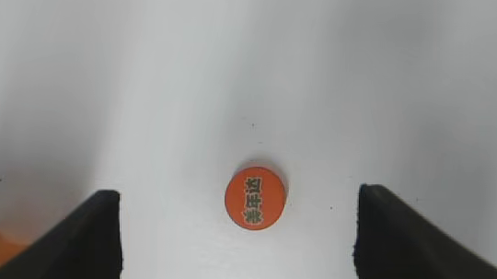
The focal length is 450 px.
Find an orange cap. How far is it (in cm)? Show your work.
Position in the image: (255, 193)
Edges: (242, 225), (269, 170)
Span in the image = sqrt((269 - 242)**2 + (225 - 170)**2) = 61 px
Physical span ~ 2.7 cm
Depth = focal length * physical span / span in the image = 450 * 2.7 / 61 = 19.9 cm
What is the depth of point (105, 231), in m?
0.107
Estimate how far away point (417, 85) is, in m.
0.211
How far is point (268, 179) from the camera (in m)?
0.203
